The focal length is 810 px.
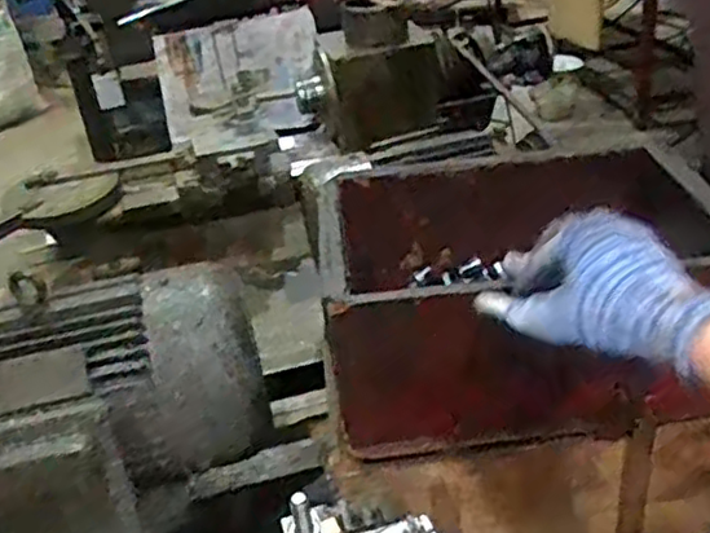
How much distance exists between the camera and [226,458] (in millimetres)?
731

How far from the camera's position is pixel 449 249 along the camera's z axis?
840mm

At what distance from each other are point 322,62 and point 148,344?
754mm

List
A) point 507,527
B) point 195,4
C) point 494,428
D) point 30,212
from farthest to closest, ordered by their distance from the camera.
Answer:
point 195,4, point 30,212, point 507,527, point 494,428

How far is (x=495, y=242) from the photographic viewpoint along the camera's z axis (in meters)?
0.82

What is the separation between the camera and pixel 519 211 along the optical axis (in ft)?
2.62

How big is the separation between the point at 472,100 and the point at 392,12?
201 mm

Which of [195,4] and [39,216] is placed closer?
[39,216]

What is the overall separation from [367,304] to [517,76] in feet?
3.06

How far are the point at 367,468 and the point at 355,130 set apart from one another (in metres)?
0.78

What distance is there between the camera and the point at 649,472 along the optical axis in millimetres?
719

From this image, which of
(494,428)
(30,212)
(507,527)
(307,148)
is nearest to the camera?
(494,428)

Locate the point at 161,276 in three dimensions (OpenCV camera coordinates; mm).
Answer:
(-177, 9, 740)

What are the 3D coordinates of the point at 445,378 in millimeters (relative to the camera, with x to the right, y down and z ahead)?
(72, 89, 644)

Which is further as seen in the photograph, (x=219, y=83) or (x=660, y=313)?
(x=219, y=83)

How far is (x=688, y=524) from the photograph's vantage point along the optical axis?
0.74 m

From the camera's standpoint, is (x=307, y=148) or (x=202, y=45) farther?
(x=202, y=45)

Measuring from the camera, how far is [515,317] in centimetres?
48.1

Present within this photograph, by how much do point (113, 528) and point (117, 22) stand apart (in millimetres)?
2418

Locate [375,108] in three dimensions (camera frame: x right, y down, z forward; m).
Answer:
(0.034, -0.259, 1.321)

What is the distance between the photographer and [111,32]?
275.2 cm

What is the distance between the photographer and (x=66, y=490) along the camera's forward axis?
61.6 centimetres

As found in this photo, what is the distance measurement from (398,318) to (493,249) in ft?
0.79
